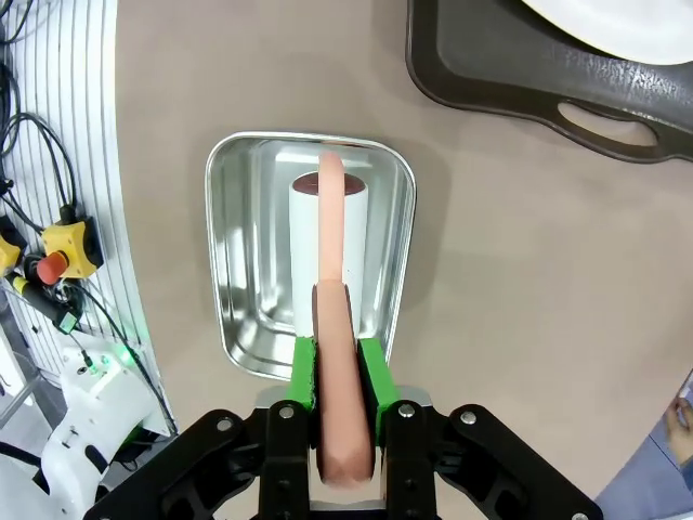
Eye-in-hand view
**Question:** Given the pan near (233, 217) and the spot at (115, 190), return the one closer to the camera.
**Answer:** That's the pan near (233, 217).

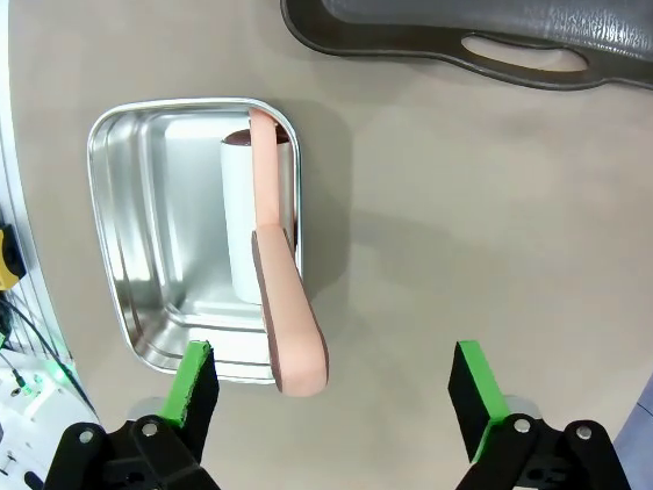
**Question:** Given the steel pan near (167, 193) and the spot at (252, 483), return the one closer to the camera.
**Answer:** That's the steel pan near (167, 193).

